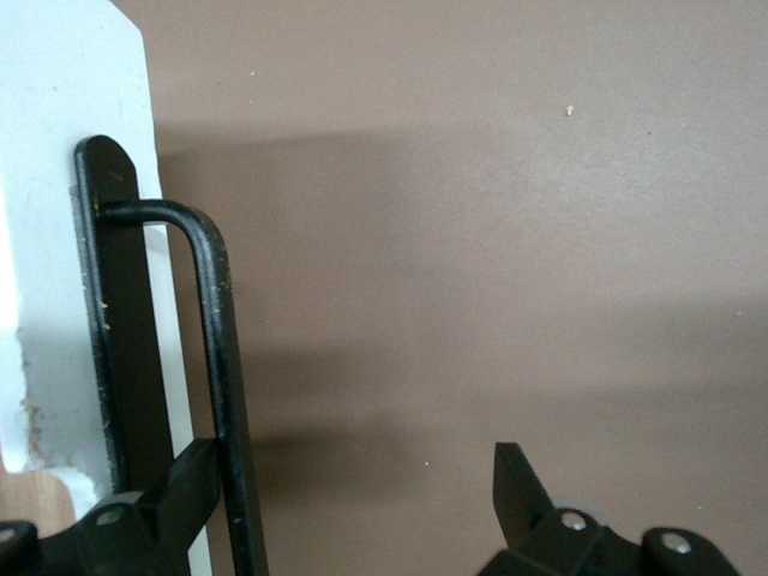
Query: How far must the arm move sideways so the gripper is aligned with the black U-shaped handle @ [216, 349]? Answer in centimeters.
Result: left 4.0
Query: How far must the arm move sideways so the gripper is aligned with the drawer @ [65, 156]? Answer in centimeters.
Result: left 9.2
